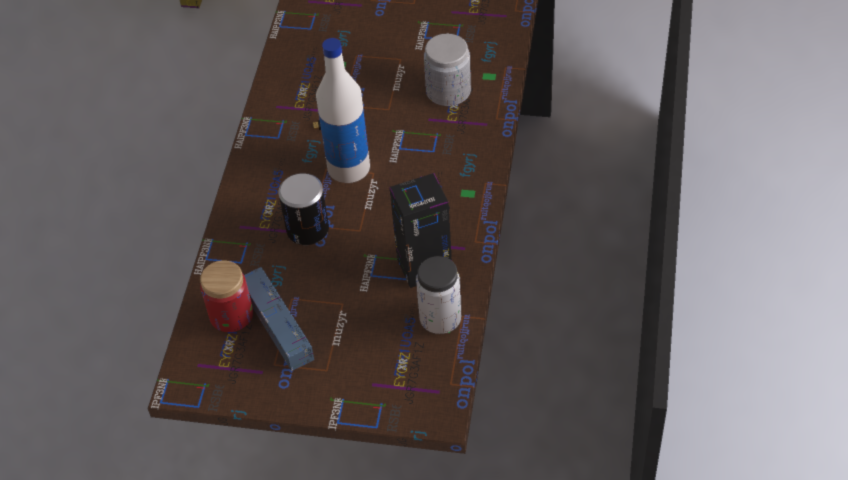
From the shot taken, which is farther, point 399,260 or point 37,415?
point 37,415

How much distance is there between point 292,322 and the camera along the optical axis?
2258 millimetres

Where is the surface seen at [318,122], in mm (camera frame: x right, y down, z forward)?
(-192, -214, 2564)

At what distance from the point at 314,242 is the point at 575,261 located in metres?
0.947

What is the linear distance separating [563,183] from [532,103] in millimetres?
233

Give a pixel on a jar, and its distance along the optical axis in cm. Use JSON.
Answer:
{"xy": [447, 70], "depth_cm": 251.0}

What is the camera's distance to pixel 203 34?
12.130 ft

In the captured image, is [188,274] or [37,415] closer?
[37,415]

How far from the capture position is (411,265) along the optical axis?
2.290 m

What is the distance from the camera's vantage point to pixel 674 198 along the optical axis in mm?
2191

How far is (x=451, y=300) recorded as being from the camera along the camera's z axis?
2210 mm

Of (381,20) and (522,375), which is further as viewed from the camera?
(522,375)

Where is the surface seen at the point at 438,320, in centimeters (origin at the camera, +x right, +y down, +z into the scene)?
(2.3, 12.8, 224.1)

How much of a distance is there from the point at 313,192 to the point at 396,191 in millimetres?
180

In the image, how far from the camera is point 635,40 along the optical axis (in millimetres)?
3605

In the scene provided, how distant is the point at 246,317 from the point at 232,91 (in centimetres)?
138.6

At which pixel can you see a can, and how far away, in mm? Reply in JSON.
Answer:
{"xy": [304, 209], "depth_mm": 2323}

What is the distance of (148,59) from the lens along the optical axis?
3650mm

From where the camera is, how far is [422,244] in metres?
2.259
